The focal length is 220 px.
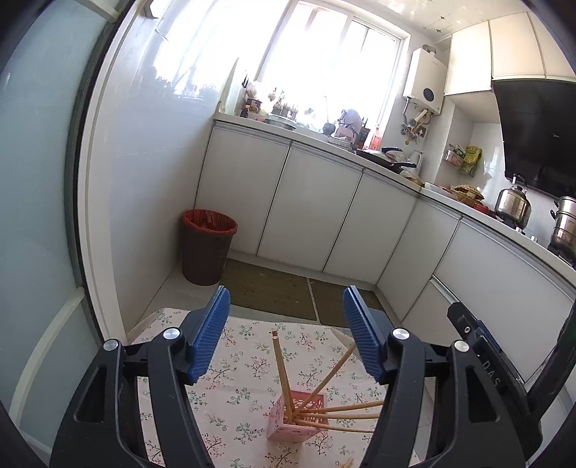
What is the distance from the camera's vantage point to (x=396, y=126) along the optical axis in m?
1.48

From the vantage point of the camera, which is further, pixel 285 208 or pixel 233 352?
pixel 285 208

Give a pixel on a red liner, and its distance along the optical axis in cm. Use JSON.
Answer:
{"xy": [216, 223], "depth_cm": 106.0}

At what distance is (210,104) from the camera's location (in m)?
0.80

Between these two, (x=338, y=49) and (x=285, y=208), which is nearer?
(x=285, y=208)

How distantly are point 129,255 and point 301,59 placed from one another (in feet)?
5.83

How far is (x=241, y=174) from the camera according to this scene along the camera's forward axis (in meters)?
1.06

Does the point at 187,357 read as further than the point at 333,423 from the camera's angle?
No

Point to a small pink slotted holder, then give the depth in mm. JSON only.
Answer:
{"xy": [298, 418], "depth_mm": 270}

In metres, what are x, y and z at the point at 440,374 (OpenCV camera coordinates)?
(0.058, 0.053, 0.057)

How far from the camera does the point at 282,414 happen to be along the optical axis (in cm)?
24.8

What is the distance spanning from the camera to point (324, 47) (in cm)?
131.9

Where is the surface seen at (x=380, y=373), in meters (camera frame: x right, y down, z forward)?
(0.032, 0.048, 0.061)

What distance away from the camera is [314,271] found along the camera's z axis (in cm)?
132.1

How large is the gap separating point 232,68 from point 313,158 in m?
0.62

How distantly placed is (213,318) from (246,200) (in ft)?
3.48

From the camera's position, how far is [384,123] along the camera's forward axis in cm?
149.6

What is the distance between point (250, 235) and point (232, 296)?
0.35 m

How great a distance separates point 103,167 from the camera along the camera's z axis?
20.2cm

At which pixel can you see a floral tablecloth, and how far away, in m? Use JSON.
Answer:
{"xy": [245, 363], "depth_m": 0.415}
